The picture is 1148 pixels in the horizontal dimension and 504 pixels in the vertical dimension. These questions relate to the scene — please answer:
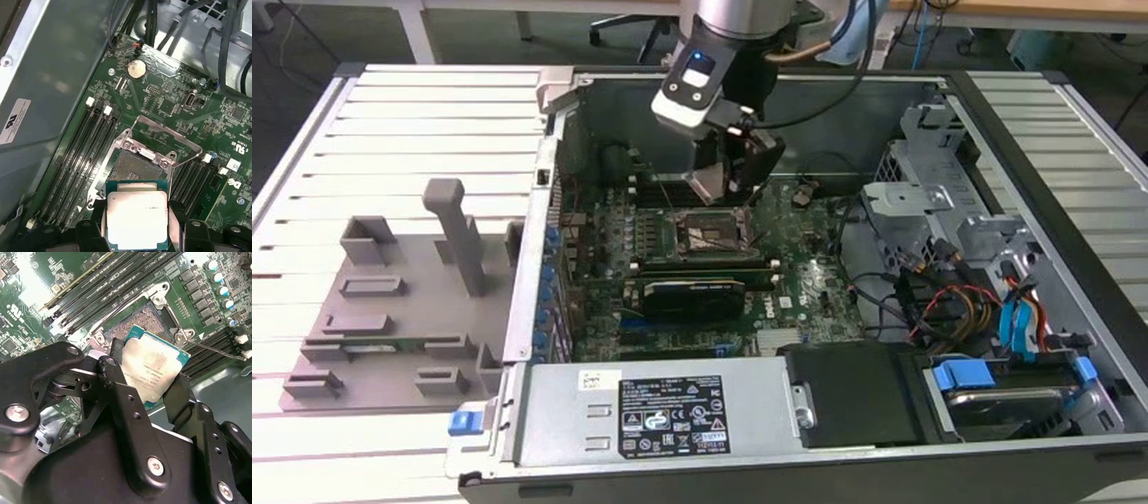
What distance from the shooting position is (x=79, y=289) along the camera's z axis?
200mm

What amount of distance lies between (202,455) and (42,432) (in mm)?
291

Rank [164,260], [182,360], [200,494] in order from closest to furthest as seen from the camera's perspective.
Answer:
[200,494] → [182,360] → [164,260]

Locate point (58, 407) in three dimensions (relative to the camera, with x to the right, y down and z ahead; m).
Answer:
(-0.088, 0.038, 0.274)

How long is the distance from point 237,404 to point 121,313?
0.490 feet

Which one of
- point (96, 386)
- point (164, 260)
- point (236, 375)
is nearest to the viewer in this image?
point (96, 386)

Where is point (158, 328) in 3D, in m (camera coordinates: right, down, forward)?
(0.035, -0.052, 0.219)

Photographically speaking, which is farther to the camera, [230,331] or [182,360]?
[230,331]

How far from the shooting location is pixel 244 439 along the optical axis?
104 millimetres

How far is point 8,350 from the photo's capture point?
0.234 meters

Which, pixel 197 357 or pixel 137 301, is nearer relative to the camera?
pixel 137 301

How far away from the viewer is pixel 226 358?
0.779 ft

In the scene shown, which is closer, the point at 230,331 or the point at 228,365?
the point at 230,331

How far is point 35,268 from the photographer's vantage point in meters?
0.193

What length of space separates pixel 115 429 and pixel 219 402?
0.180m

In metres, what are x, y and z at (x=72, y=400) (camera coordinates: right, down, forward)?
(-0.069, 0.029, 0.269)

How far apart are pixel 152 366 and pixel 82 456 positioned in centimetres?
9.2

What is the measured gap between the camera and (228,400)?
216mm

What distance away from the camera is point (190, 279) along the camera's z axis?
196 millimetres

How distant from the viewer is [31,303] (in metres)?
0.209

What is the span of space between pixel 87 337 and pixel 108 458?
179 millimetres

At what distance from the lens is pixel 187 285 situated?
193mm

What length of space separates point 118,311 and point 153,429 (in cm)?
16.2
